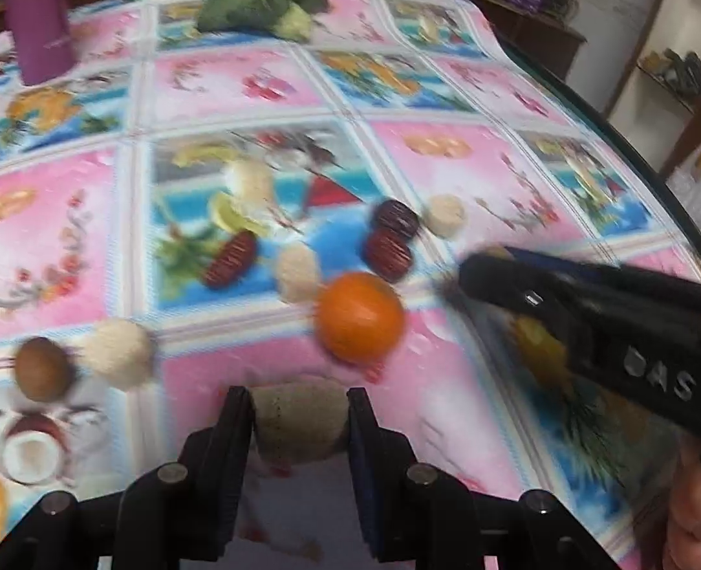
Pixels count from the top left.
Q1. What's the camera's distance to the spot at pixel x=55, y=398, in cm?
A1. 11.6 cm

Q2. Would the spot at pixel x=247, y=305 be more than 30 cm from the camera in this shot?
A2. no

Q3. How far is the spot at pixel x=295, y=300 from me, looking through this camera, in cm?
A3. 16.3 cm

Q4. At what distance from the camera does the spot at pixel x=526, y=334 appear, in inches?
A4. 7.1 in

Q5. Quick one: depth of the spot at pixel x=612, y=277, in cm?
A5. 14.3 cm

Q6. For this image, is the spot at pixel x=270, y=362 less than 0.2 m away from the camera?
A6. yes

